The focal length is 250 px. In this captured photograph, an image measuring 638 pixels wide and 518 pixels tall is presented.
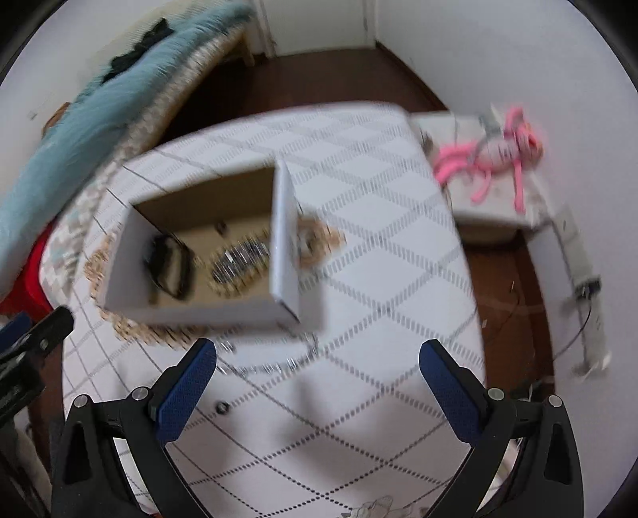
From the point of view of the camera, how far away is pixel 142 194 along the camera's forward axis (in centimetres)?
30.6

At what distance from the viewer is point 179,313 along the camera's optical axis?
0.534 ft

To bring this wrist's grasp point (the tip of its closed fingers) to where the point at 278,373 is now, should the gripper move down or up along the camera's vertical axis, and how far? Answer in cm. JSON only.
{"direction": "down", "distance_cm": 5.0}

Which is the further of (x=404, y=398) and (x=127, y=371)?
(x=127, y=371)

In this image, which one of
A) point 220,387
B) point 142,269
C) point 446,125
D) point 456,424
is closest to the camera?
point 456,424

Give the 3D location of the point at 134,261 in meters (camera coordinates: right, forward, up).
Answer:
(-0.193, 0.206, 0.010)

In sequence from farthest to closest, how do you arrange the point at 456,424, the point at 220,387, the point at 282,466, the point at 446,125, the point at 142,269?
the point at 446,125 > the point at 142,269 > the point at 220,387 > the point at 282,466 > the point at 456,424

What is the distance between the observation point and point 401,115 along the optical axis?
30.3 centimetres

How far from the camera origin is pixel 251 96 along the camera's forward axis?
117.3 cm

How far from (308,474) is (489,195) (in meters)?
0.702

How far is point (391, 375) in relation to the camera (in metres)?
0.181

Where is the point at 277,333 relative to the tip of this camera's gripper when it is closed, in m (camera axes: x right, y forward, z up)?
(-0.036, 0.077, -0.018)

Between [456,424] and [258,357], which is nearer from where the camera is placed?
[456,424]

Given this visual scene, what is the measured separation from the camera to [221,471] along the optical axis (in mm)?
158

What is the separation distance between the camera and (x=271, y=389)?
7.39 inches

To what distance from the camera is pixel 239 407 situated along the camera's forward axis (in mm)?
183

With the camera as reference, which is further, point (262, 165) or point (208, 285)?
point (208, 285)

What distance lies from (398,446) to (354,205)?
233 millimetres

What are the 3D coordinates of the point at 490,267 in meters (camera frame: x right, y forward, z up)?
(0.541, 0.631, 0.010)

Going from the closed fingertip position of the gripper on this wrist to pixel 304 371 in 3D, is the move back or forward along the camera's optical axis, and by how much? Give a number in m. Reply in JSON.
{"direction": "forward", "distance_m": 0.062}

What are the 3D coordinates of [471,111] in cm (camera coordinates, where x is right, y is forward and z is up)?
(60.5, 67.2, 62.5)

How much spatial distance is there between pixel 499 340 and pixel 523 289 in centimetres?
19.8

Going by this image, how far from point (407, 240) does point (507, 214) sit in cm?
49.4

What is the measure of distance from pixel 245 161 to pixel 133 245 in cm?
17.7

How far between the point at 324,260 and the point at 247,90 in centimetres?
159.5

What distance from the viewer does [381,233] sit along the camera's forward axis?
0.230m

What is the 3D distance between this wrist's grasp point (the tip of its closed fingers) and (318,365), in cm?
7.5
